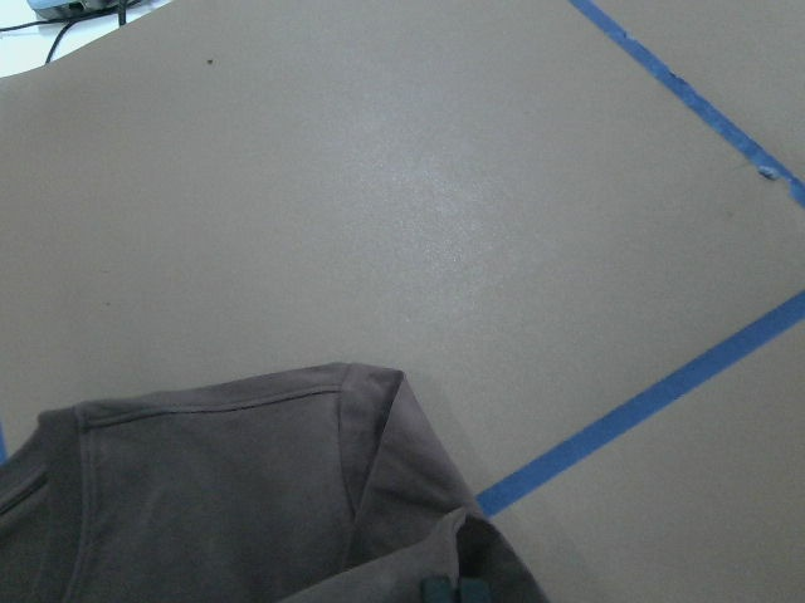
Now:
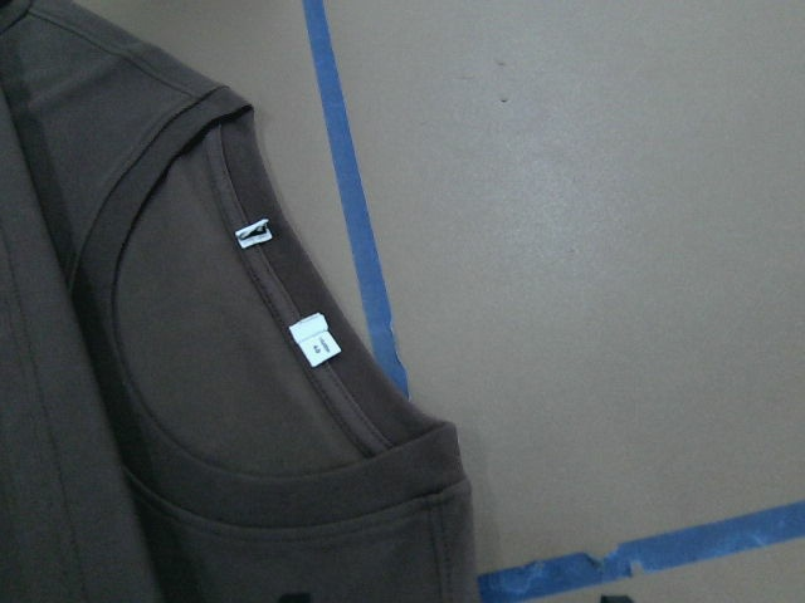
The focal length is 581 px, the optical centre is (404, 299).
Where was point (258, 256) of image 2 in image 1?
out of view
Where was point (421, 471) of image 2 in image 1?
out of view
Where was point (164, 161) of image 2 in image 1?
out of view
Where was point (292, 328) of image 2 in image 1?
out of view
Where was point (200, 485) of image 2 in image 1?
out of view
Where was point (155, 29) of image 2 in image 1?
out of view
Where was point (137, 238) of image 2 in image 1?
out of view
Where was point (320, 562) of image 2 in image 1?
out of view
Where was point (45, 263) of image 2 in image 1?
out of view
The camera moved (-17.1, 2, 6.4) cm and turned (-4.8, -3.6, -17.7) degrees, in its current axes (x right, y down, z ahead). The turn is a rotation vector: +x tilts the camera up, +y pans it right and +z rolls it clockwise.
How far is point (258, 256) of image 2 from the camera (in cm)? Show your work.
Same point in image 1: out of view, so can't triangulate
Estimated depth ≈ 23.6 cm
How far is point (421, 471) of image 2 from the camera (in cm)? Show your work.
Same point in image 1: out of view, so can't triangulate
Estimated depth ≈ 19.5 cm
